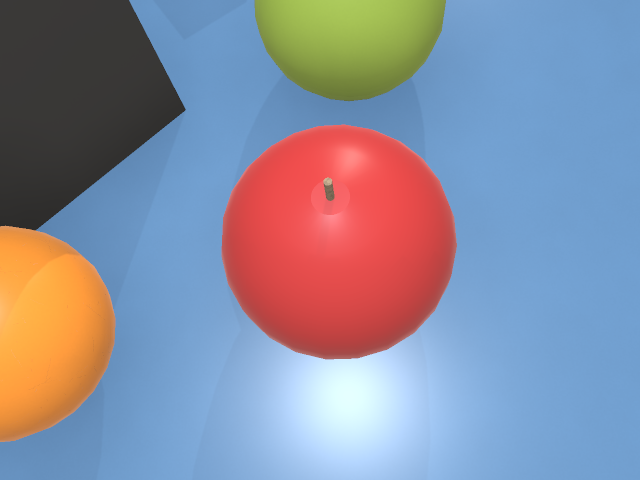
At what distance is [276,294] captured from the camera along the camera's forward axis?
7.40 inches

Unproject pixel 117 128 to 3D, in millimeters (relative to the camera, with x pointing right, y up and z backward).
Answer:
(-85, 47, -265)

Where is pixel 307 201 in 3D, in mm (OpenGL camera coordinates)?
(-4, 11, -185)

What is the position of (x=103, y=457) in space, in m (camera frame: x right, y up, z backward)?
(-0.081, -0.082, -0.236)

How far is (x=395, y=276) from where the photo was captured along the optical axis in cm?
18.4

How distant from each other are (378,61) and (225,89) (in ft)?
0.283

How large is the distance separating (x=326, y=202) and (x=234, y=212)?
0.108 feet

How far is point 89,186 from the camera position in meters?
0.278

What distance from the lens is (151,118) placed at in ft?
0.905

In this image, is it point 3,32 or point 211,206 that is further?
point 211,206

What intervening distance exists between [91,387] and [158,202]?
0.087 m

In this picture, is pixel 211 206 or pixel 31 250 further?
pixel 211 206

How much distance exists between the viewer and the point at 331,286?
0.182 m

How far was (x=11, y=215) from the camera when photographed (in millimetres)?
256

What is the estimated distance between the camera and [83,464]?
0.774ft

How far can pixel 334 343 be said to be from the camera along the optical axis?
19.4 cm

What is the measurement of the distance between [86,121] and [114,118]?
0.013 m

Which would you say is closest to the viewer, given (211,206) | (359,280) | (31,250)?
(359,280)

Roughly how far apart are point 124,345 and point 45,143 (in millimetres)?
85

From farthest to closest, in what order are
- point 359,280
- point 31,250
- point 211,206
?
point 211,206 > point 31,250 > point 359,280

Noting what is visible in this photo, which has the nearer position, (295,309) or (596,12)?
(295,309)

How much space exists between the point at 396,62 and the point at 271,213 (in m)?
0.089

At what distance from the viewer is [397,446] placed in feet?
0.750
